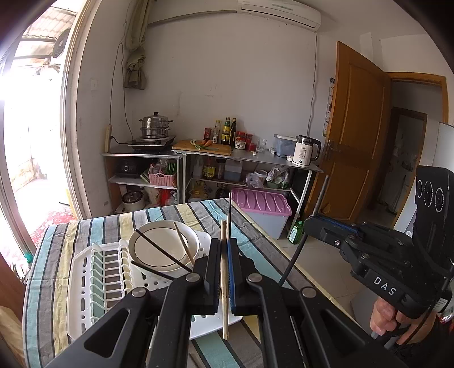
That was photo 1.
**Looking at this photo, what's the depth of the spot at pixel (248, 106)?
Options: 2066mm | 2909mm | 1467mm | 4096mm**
1467mm

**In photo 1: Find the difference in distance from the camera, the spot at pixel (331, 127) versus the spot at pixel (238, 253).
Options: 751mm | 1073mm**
1073mm

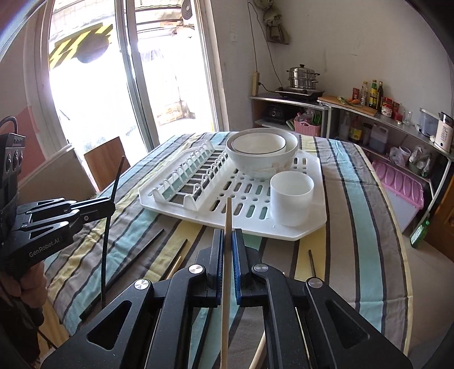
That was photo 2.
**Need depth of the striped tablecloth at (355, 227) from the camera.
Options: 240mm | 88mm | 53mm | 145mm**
240mm

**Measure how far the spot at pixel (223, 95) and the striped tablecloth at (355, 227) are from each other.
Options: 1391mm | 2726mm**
1391mm

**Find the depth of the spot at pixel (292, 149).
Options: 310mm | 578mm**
310mm

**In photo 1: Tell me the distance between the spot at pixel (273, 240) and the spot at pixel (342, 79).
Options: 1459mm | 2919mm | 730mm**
1459mm

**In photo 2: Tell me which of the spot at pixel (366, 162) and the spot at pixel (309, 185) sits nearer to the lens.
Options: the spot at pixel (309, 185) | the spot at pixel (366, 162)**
the spot at pixel (309, 185)

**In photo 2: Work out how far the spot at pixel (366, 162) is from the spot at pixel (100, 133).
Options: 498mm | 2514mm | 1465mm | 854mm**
1465mm

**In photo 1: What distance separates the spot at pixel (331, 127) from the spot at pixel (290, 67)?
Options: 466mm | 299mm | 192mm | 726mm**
726mm

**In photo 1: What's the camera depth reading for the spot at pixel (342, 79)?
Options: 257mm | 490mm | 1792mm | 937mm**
937mm

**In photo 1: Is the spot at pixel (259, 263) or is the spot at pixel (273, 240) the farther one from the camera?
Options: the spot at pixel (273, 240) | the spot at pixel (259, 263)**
the spot at pixel (273, 240)

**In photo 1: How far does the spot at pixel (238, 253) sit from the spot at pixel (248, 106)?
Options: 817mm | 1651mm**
1651mm

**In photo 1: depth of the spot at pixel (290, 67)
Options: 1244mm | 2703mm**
1244mm

